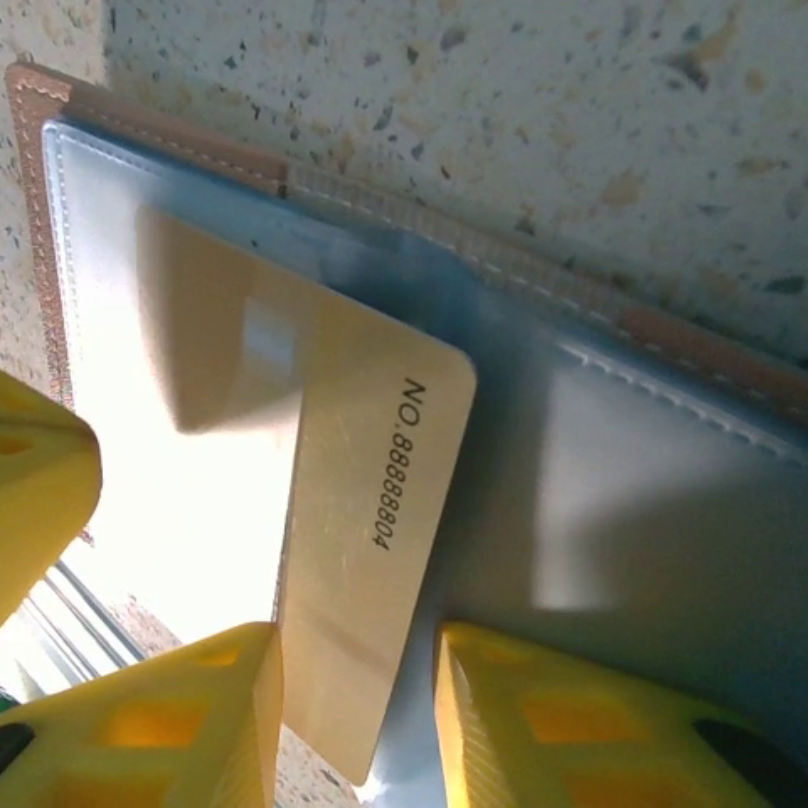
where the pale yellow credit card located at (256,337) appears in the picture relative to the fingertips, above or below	above
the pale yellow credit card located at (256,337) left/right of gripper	left
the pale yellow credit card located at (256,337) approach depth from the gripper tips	0.013 metres
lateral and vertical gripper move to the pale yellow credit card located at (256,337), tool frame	0.013 metres left, then 0.043 metres up
